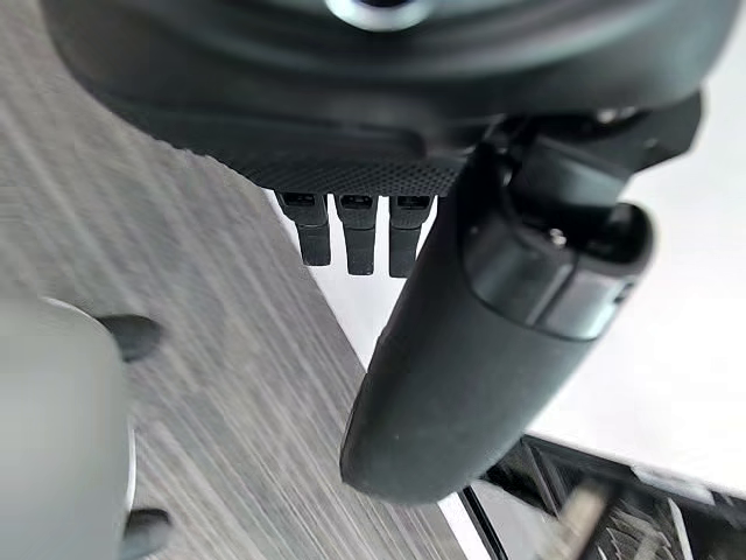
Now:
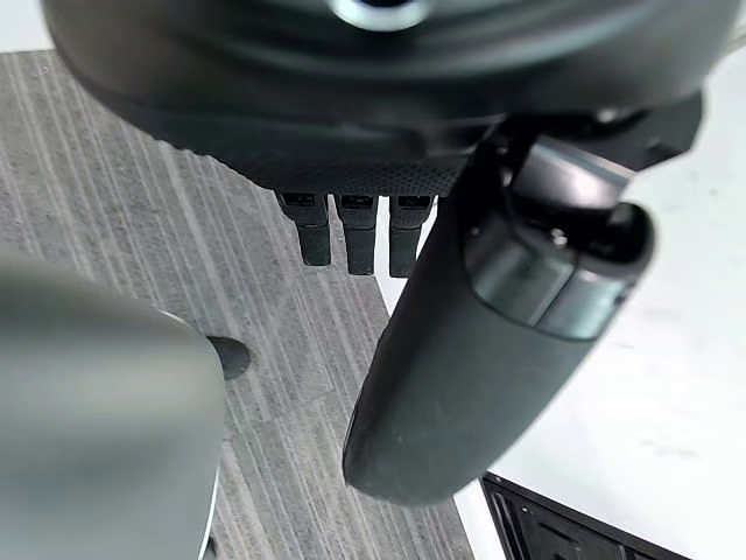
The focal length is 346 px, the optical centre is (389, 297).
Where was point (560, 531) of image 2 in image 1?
hidden
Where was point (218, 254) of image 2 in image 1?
[97, 226]
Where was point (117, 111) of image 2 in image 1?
on the gripper
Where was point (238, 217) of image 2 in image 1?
[111, 180]
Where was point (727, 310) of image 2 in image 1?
hidden
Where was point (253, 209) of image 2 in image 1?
[128, 168]
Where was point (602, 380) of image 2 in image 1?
hidden
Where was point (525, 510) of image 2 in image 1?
hidden
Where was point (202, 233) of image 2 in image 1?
[70, 205]
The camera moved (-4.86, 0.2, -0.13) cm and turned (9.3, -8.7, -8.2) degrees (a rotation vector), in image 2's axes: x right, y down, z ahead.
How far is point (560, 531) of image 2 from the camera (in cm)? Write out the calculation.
Same point in image 1: hidden, so can't triangulate
Depth by eye ≈ 46.6 cm
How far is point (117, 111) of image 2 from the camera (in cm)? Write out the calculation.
Same point in image 1: it moves with the camera, so can't triangulate
Depth by eye ≈ 5.2 cm
